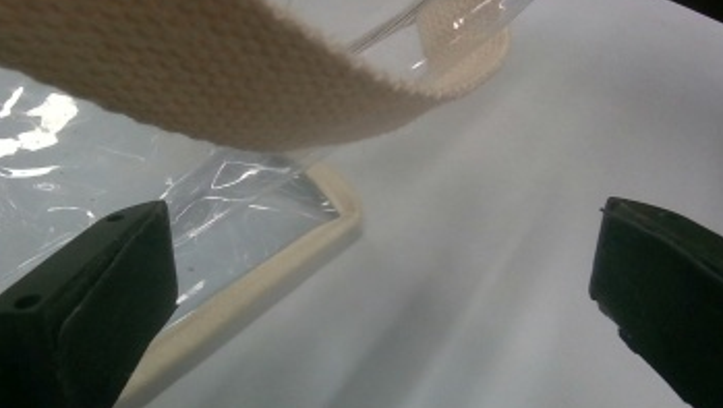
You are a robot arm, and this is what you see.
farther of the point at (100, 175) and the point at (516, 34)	The point at (516, 34)
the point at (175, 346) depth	134 millimetres
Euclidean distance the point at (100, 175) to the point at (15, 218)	33 millimetres
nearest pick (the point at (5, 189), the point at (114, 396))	The point at (114, 396)
